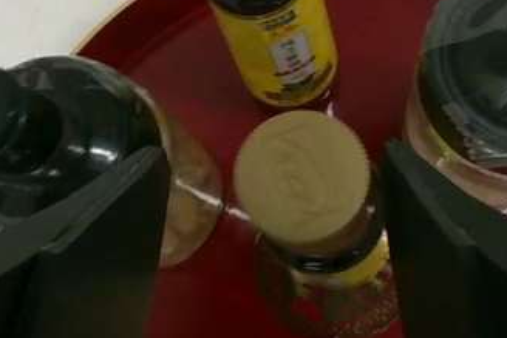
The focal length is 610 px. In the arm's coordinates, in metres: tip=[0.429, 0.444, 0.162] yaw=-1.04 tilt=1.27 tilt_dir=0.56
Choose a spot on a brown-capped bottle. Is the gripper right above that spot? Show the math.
Brown-capped bottle: at (305, 152)
Spot straight below the gripper: (273, 158)
Error right in the image ≈ 0.011 m
Error up in the image ≈ -0.005 m
Image right, in the arm's axes = (cos(yaw), sin(yaw)) = (cos(-1.04), sin(-1.04)) = (0.506, -0.862)
Image up, in the arm's axes = (-sin(yaw), cos(yaw)) = (0.862, 0.506)
Move = error right · image right + error up · image up = 0.011 · (0.506, -0.862) + (-0.005) · (0.862, 0.506) = (0.001, -0.012) m
Goal = tip + move = (0.429, 0.444) + (0.001, -0.012) = (0.430, 0.432) m
Distance to move = √(0.001² + (-0.012)²) = 0.012 m
Lined up (within 0.02 m)? 0.012 < 0.02, so yes
